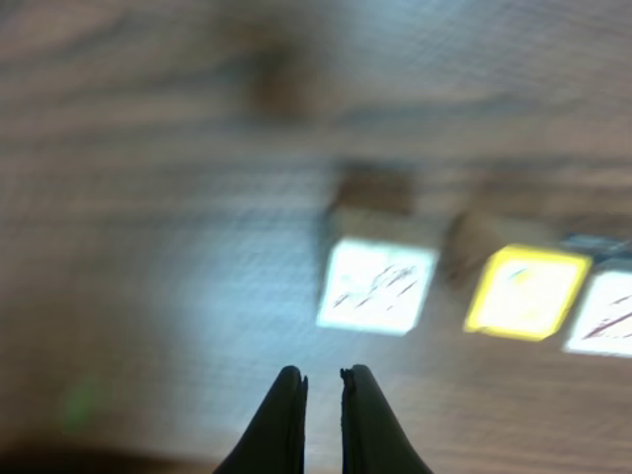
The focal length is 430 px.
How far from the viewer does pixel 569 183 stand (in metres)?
0.15

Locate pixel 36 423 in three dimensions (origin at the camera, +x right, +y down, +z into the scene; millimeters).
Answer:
(-125, 83, 189)

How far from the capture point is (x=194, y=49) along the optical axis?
0.425ft

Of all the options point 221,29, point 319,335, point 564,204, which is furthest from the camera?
point 319,335

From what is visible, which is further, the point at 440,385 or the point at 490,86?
the point at 440,385

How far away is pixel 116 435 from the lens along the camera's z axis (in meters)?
0.19

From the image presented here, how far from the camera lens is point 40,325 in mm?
169

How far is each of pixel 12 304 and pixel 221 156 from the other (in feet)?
0.34

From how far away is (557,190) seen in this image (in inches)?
5.89

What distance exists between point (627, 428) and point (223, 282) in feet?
0.65

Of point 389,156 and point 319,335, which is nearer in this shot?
point 389,156

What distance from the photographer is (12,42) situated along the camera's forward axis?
5.04 inches

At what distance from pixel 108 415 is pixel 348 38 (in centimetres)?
18.2

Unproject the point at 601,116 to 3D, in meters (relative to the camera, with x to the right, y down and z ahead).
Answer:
(0.094, -0.040, 0.140)

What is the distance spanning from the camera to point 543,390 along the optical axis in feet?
0.61

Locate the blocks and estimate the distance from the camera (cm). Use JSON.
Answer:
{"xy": [527, 292], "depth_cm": 13.0}

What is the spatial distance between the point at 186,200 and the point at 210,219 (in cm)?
1.0

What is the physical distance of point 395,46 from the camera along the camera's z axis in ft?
0.43
